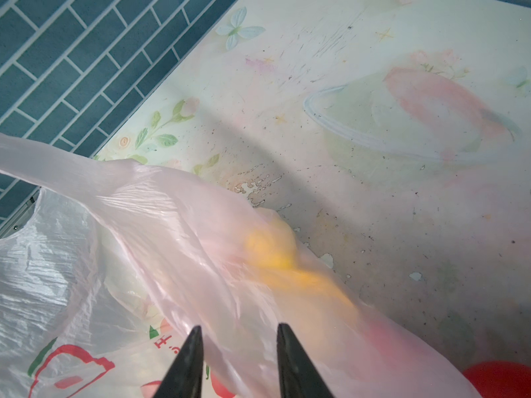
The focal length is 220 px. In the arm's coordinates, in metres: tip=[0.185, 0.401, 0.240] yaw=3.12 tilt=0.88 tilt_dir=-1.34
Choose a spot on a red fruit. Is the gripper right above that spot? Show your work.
Red fruit: at (500, 379)
Where the gripper would land: (286, 313)
Gap right in the picture ~ 0.201 m
Gap up in the picture ~ -0.055 m
Picture right, in the arm's axes = (cos(yaw), sin(yaw)) = (cos(3.12), sin(3.12)) = (-1.000, 0.022)
Picture up, in the arm's axes = (-sin(yaw), cos(yaw)) = (-0.022, -1.000)
Move = gap right * picture right + gap up * picture up = 0.201 * (-1.000, 0.022) + (-0.055) * (-0.022, -1.000) = (-0.200, 0.059) m
Goal = tip + move = (0.185, 0.401) + (-0.200, 0.059) = (-0.015, 0.460) m
Length of the move = sqrt((-0.200)**2 + 0.059**2) = 0.209 m
Lined up (within 0.02 m)? 0.209 >= 0.02, so no
